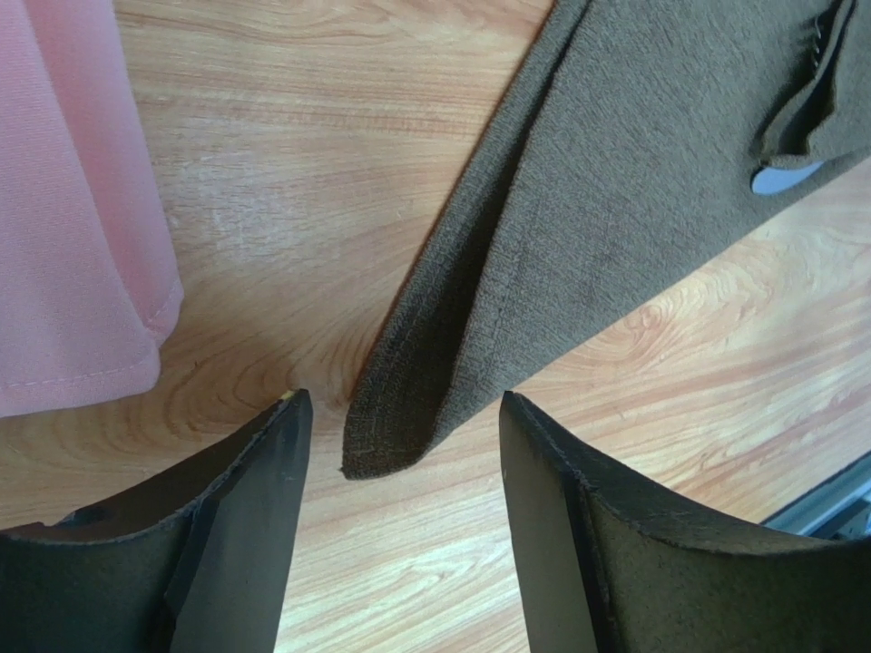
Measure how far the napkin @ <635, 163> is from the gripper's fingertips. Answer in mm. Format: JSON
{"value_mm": 123}
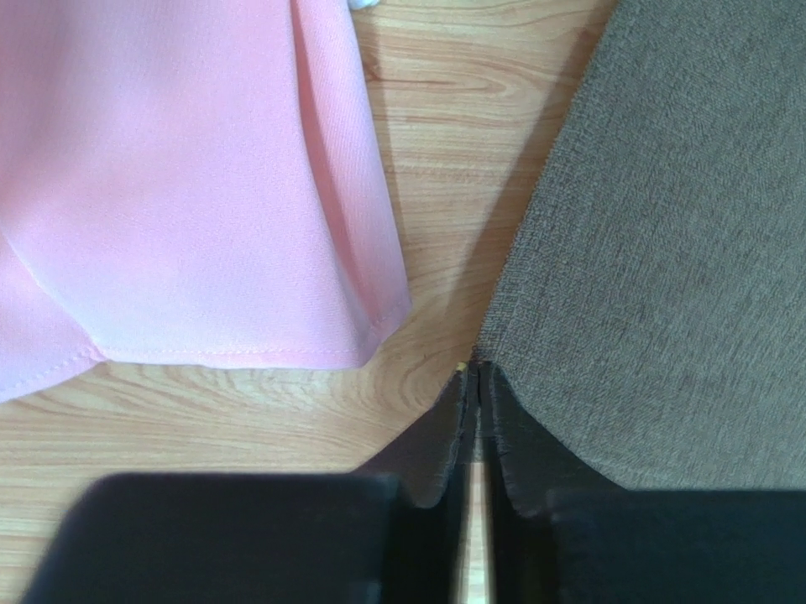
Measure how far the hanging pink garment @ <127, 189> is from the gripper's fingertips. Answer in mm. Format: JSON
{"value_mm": 98}
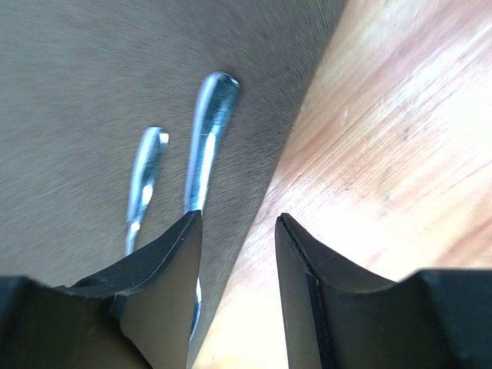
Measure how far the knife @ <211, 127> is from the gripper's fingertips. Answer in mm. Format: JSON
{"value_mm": 56}
